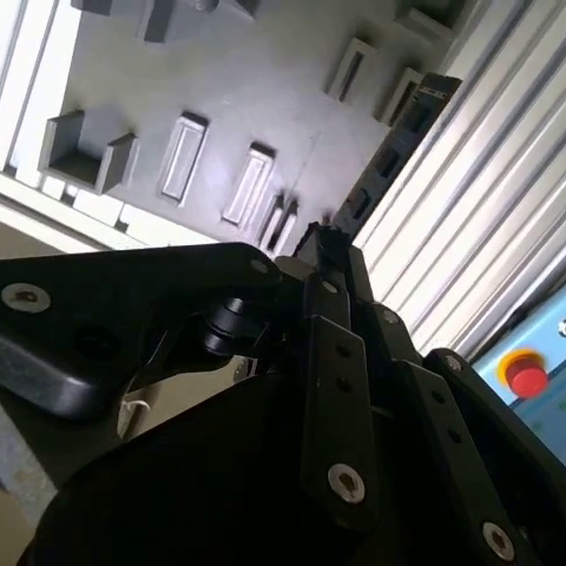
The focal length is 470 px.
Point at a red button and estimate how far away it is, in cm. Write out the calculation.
Pixel: (526, 376)
Opposite edges: (515, 361), (537, 394)
Size in the image = sqrt((537 - 515)**2 + (394 - 361)**2) = 40 px
Physical size ~ 2.9 cm
Depth = focal length * physical size / size in the image = 470 * 2.9 / 40 = 34.1 cm
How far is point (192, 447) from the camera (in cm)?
6.8
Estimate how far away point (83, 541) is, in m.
0.050
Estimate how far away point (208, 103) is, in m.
0.293
